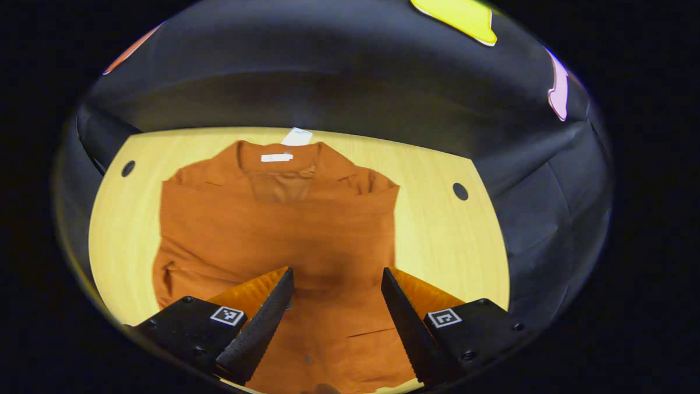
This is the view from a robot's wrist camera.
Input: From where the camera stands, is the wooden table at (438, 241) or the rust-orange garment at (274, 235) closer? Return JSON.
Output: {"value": "rust-orange garment"}
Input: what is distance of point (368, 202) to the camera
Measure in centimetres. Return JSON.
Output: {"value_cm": 34}
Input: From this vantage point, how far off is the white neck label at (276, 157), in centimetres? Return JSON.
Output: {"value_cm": 31}
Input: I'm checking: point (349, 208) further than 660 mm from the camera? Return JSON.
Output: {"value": false}
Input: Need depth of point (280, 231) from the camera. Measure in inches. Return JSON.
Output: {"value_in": 11}
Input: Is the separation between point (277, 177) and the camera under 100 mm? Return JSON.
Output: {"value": false}
